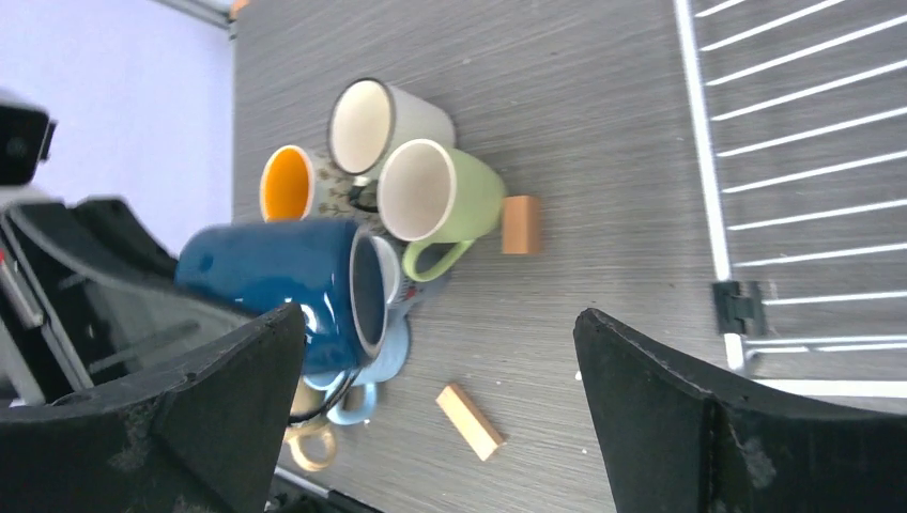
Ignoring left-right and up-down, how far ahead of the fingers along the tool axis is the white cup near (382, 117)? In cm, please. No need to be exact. 28cm ahead.
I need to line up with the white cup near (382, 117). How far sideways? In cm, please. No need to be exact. 5cm left, roughly.
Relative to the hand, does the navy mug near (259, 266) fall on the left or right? Left, no doubt.
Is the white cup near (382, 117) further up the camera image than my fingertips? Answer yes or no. Yes.
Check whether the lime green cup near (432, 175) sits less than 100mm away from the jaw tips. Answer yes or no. no
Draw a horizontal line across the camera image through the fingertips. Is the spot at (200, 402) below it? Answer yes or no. Yes.
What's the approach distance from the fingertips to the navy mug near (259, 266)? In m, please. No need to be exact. That'd be 0.05m.
